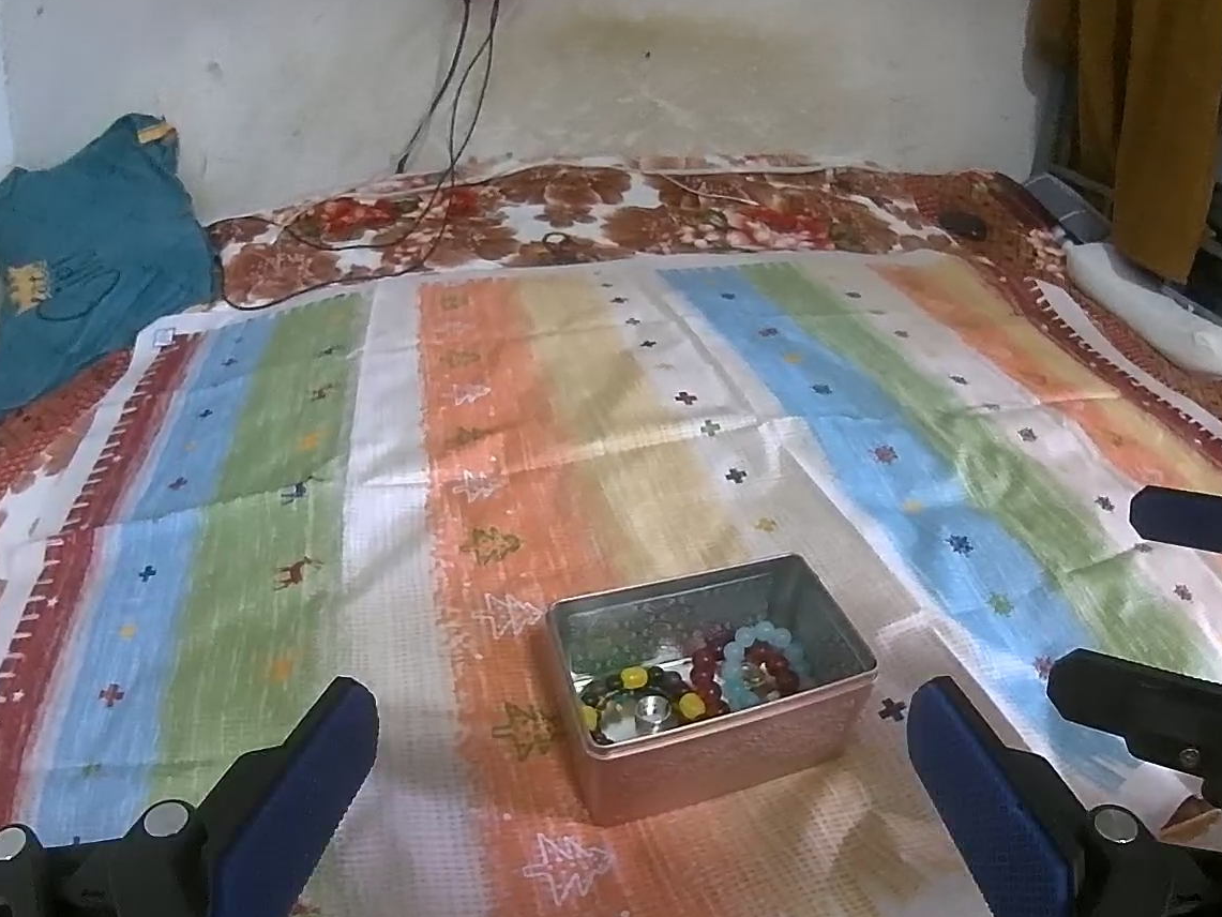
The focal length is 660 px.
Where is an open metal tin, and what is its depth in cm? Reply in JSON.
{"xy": [727, 767], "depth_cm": 28.6}
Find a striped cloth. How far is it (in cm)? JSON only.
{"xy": [288, 483], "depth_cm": 47.0}
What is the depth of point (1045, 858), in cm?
6.1
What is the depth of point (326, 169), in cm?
94.4
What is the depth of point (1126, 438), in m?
0.60
